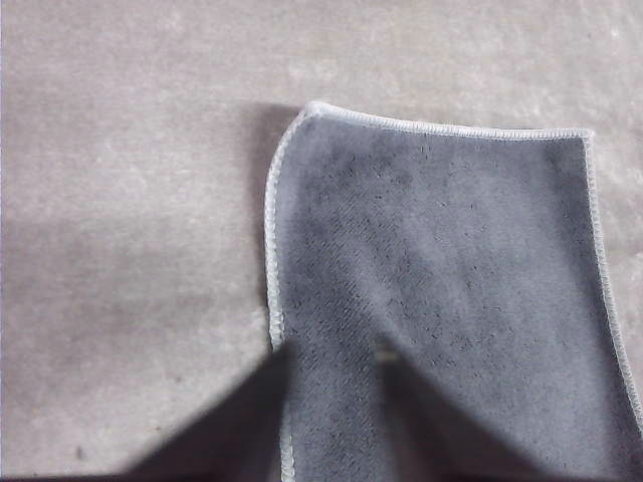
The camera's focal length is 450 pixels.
How much distance separates the camera from the spot at pixel [622, 287]?
About 33.1 cm.
In this image, which is closer: the spot at pixel [507, 19] or the spot at pixel [358, 400]?
The spot at pixel [358, 400].
From this vantage point, how far off is the spot at pixel [215, 278]?
About 21.0 cm.
Depth of the spot at pixel [575, 82] from the viewer?
About 37.3 cm.
is the spot at pixel [119, 173] further away than 40 cm from cam
No.
What's the camera depth reading for the spot at pixel [358, 18]?
About 29.2 cm.
